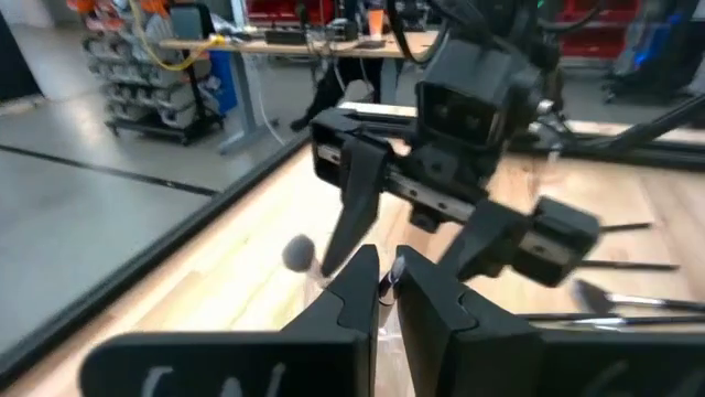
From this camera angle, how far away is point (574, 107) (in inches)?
120.28

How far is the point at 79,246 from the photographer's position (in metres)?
1.85

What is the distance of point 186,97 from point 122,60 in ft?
1.64

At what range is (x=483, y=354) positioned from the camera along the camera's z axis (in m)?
0.05

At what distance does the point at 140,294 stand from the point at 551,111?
66.5 centimetres

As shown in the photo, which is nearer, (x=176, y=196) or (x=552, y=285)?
(x=552, y=285)

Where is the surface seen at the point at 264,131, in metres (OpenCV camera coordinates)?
(-0.771, -0.598, 3.036)

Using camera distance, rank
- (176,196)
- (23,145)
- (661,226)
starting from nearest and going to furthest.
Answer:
1. (661,226)
2. (176,196)
3. (23,145)

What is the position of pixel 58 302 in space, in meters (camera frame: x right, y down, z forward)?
(-1.281, 0.435, 1.525)

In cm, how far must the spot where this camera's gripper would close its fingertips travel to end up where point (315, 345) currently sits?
7.6

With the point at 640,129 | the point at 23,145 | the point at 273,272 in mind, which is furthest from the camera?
the point at 23,145

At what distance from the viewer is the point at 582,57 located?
11.511 ft

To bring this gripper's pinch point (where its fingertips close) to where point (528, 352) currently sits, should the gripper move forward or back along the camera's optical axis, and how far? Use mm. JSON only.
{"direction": "back", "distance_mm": 72}

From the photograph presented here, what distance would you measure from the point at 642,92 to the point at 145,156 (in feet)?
14.10

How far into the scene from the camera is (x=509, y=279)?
36.2 centimetres

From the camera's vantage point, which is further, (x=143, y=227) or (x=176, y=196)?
(x=176, y=196)

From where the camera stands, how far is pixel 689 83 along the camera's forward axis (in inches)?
119.02

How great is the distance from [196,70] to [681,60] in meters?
4.02

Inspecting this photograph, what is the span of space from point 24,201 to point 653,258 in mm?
3082

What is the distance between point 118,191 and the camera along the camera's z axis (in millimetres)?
2335

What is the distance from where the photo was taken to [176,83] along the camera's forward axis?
273.2cm

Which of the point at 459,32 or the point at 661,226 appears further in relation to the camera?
the point at 661,226

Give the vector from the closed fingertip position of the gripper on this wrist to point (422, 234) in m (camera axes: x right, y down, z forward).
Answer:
(0.070, 0.020, 0.320)

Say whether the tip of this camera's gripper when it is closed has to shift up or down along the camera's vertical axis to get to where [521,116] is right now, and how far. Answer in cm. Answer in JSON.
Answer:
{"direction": "up", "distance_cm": 6.4}

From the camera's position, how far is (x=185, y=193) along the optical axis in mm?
2274

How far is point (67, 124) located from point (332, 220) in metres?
4.21

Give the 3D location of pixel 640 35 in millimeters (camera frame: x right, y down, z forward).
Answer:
(2489, -1450, 3082)
